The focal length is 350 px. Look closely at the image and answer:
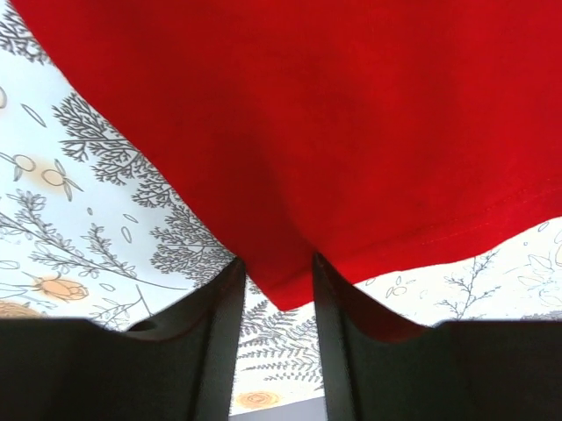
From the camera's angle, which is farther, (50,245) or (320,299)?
(50,245)

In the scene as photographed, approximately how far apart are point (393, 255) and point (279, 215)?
0.056 m

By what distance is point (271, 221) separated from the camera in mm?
134

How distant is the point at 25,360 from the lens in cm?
3.1

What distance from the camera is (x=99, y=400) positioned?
0.033 meters

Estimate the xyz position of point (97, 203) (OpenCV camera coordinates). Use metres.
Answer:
(-0.066, -0.004, 0.124)

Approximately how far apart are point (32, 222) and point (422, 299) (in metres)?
0.182

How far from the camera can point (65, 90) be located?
96mm

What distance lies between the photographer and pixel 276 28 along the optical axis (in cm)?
8.7

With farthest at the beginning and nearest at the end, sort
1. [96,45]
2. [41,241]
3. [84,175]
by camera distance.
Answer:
[41,241], [84,175], [96,45]

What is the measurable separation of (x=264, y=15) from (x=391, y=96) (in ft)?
0.142

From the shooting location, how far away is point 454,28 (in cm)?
8.9

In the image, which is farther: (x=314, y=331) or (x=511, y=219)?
(x=511, y=219)

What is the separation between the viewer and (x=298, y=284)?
6.29 inches

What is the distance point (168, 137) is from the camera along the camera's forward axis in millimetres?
107

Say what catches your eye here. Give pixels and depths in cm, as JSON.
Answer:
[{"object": "red shirt", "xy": [290, 281], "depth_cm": 15.8}]

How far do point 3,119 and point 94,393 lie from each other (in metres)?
0.104

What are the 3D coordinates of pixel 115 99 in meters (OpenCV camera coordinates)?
(-0.047, -0.033, 0.098)
